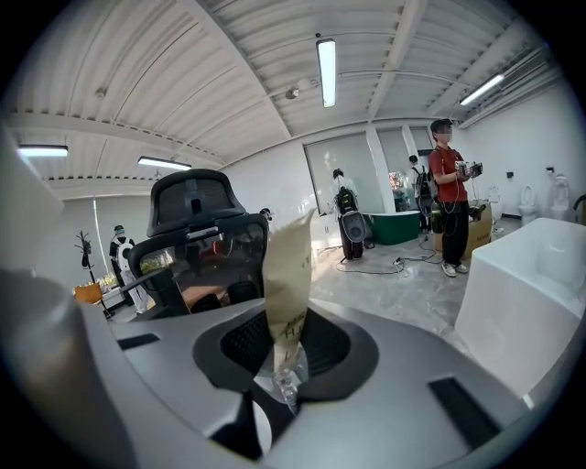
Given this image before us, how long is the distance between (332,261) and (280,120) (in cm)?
273.6

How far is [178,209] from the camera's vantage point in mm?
353

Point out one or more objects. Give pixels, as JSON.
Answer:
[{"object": "red shirt", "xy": [449, 188]}]

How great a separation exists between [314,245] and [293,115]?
2673 millimetres

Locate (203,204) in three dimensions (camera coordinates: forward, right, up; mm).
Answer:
(362, -255, 78)

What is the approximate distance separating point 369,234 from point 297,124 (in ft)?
9.421

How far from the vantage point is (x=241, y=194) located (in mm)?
3472

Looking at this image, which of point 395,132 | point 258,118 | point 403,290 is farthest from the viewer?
point 395,132

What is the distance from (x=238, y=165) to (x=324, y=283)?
3473 mm

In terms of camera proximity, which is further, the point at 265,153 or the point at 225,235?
the point at 265,153

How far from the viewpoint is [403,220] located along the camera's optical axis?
2.235 metres

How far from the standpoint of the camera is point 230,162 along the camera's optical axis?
3311 mm

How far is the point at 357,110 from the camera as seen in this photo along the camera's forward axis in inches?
89.07

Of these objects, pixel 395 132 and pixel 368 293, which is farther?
pixel 395 132

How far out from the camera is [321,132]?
281.0 cm

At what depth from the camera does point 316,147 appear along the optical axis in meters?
2.991

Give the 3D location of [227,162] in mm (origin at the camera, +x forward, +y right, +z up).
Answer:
(3321, -1715, 1857)

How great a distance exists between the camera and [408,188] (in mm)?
2647
